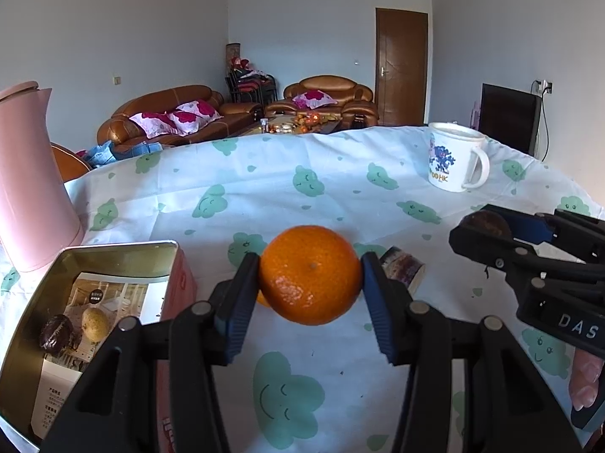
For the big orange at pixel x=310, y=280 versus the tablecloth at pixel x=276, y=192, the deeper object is the tablecloth.
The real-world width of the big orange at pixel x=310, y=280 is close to 4.4 cm.
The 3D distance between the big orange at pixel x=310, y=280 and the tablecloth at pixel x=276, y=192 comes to 27.6 cm.
